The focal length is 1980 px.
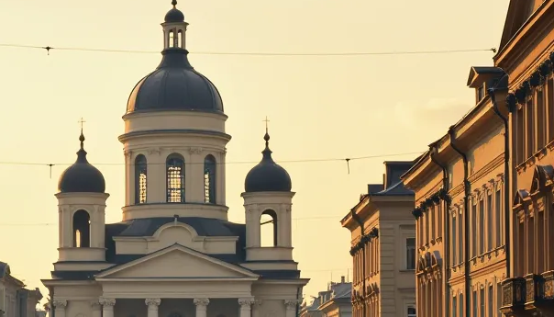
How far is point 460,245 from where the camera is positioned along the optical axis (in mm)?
64225

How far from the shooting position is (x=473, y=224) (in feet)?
200

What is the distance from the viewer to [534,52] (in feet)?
149

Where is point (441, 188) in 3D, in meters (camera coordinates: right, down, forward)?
(5.62, 1.04, 68.22)

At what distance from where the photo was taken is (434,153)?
219 feet

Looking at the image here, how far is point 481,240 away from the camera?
59.0 meters

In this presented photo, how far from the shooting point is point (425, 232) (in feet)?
243

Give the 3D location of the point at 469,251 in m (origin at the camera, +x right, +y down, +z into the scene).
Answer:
(5.94, 2.87, 61.78)

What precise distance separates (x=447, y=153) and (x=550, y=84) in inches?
852

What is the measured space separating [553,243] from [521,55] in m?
5.93

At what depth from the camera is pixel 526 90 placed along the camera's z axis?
46681 millimetres

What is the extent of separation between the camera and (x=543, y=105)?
146ft

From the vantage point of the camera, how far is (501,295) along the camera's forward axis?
52735 millimetres

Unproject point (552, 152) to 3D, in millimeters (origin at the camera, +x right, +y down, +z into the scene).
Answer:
(5911, -112, 43034)

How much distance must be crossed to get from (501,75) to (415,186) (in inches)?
709

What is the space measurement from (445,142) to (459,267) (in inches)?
158
